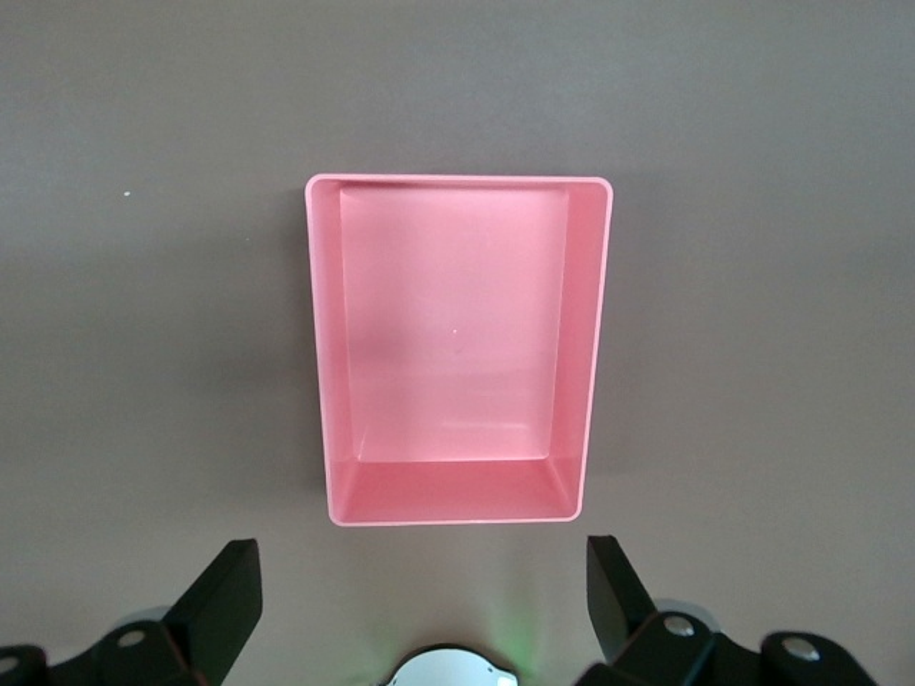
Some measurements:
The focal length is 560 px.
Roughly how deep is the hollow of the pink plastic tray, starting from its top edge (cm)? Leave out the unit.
9
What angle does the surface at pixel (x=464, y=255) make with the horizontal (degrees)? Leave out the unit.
1
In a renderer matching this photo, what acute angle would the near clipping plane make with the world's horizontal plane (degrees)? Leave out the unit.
19
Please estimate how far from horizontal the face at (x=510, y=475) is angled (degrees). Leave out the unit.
87
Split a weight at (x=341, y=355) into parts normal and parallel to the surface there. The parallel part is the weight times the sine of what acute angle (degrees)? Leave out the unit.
83
